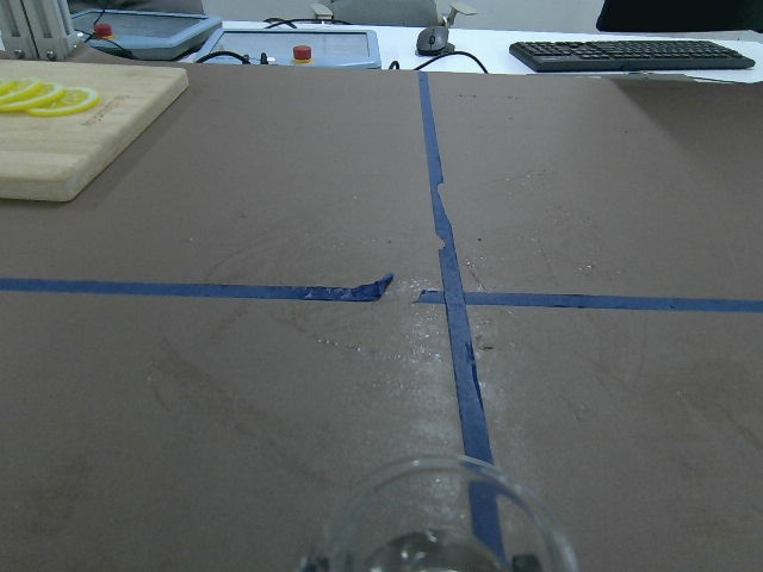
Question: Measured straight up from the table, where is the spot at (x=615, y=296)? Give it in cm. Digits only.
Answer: 0.0

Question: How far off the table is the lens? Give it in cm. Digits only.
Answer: 17.9

